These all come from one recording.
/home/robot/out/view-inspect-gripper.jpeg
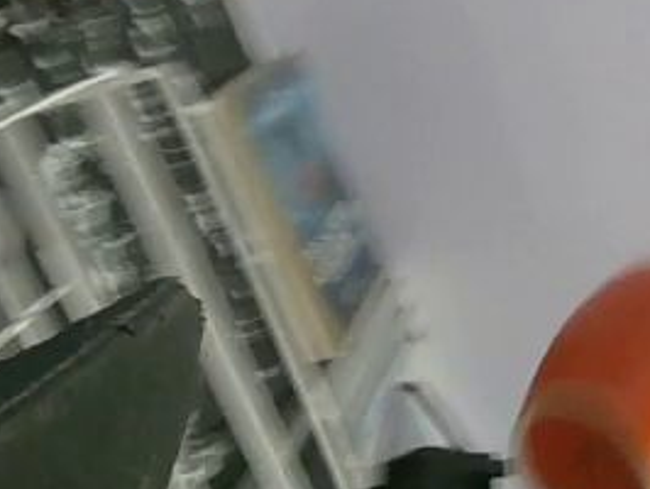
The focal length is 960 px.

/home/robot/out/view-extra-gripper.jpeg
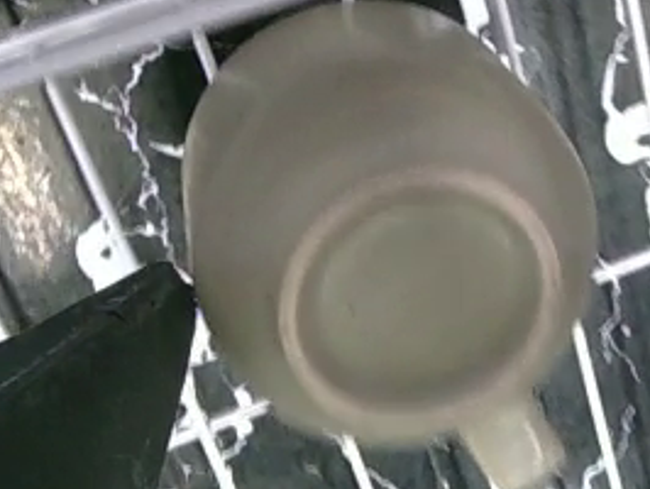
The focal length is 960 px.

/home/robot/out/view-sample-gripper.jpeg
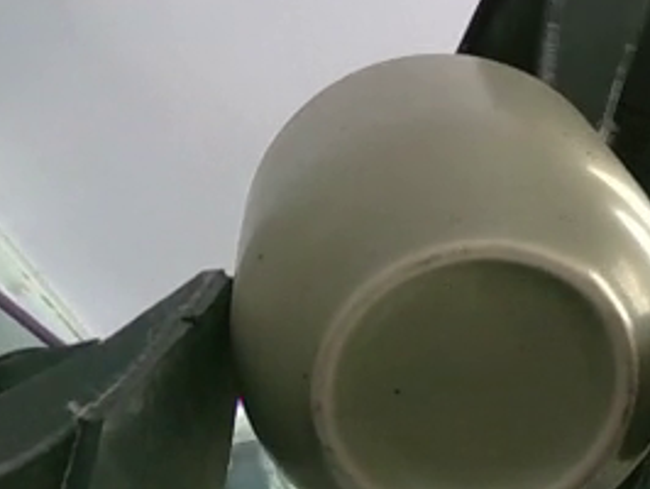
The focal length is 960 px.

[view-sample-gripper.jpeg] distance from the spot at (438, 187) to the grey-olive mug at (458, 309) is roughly 15 mm
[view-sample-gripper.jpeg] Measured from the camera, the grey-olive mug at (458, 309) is 108 mm away.
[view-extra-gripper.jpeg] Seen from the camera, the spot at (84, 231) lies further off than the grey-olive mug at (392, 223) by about 102 mm.
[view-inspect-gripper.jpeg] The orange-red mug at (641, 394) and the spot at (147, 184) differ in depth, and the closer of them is the orange-red mug at (641, 394).
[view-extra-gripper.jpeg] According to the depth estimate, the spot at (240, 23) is 212 mm from the camera.
